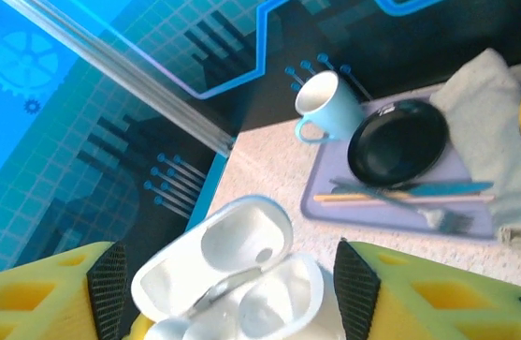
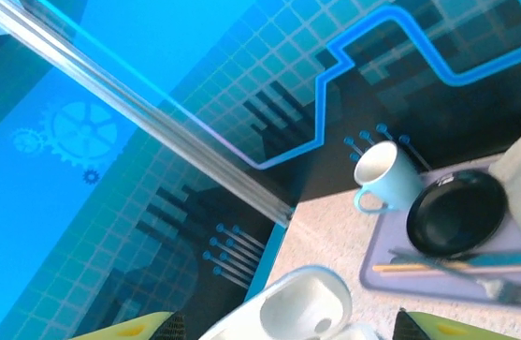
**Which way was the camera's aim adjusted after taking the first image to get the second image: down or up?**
up

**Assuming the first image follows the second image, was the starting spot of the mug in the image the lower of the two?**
yes

